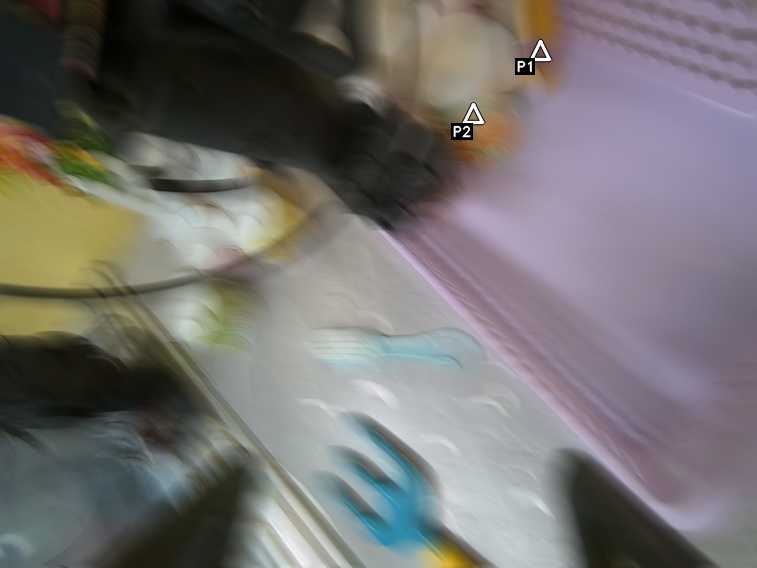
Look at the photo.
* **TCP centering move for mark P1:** right 5 inches, then up 5 inches
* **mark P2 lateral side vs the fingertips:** right
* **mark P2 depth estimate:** 10 inches
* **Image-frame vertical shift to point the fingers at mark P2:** up
